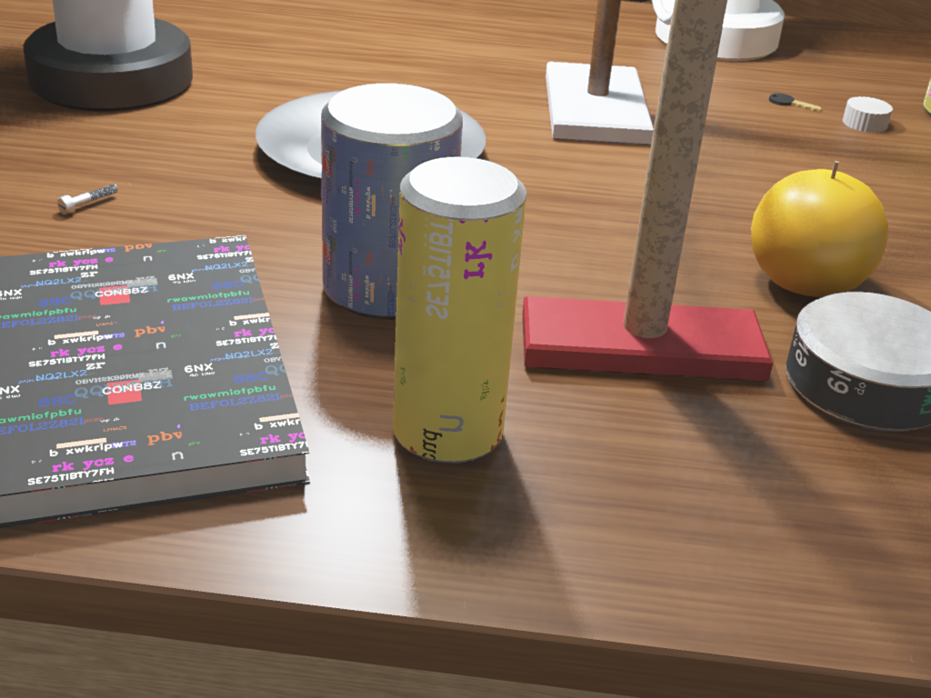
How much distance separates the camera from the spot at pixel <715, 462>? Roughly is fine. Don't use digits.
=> Fifty-six centimetres.
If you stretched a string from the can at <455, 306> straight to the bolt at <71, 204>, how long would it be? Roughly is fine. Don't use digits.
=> Thirty-three centimetres.
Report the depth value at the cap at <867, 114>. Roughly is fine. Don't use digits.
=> Ninety centimetres.
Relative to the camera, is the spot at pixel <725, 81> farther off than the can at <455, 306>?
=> Yes.
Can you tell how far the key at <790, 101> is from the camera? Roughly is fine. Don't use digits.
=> Ninety-four centimetres.
